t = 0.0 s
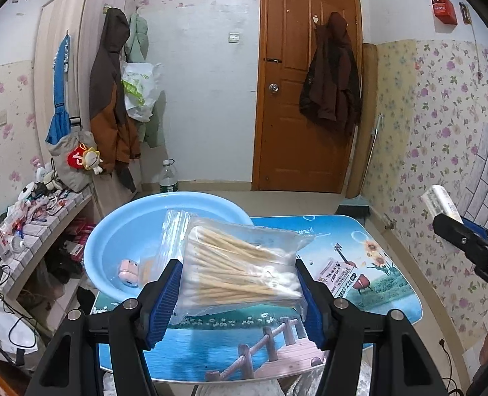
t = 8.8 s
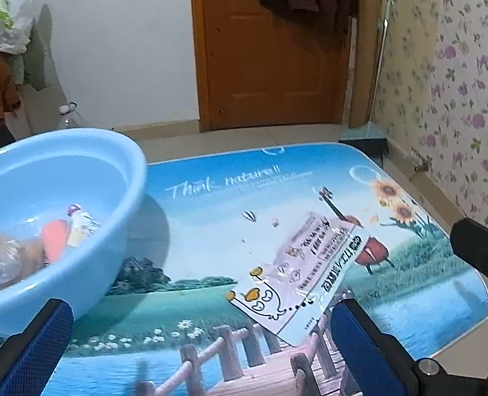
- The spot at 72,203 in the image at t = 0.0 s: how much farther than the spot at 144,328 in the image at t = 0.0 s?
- 686 mm
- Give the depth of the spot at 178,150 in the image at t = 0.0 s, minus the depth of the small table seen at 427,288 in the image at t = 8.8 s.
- 1366 mm
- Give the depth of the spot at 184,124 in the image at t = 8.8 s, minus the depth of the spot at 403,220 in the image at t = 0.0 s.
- 561 mm
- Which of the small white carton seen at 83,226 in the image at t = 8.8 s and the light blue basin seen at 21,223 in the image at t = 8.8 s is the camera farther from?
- the light blue basin
